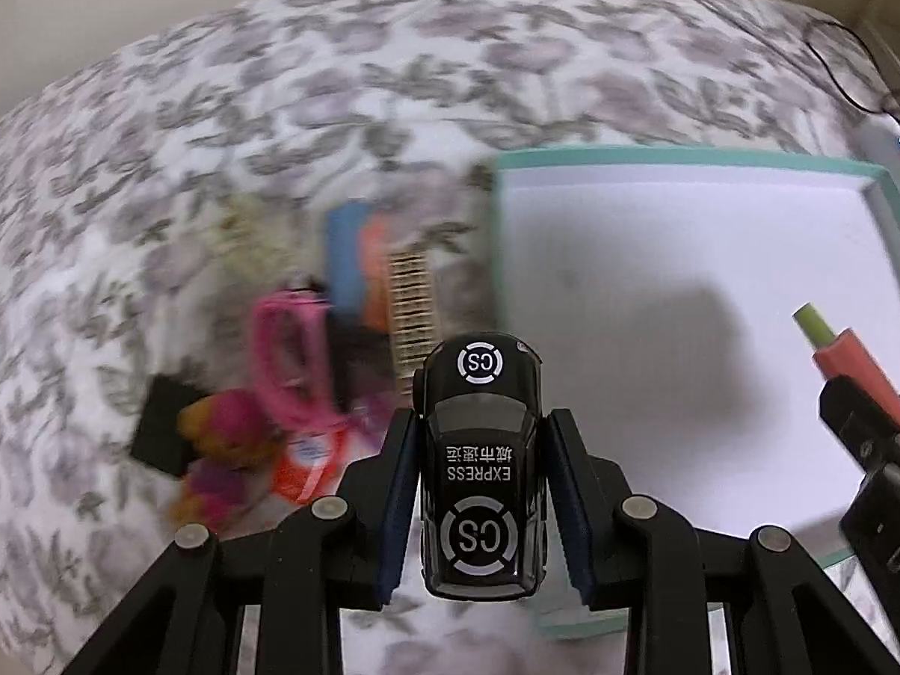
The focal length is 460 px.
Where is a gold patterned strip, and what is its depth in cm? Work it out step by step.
Pixel: (415, 315)
Endpoints: (389, 325), (435, 320)
Apparent size = √((435 - 389)² + (325 - 320)²) = 46 px
True size ≈ 2.2 cm
Depth = focal length · true size / apparent size = 460 · 2.2 / 46 = 22.0 cm
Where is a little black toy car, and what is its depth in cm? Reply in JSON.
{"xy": [484, 465], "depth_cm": 9.8}
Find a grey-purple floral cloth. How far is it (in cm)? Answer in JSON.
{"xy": [346, 76], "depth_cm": 30.5}
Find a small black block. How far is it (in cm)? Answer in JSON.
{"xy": [163, 436], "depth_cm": 18.6}
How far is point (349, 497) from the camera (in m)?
0.085
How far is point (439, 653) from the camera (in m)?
0.170
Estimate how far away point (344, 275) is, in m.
0.202
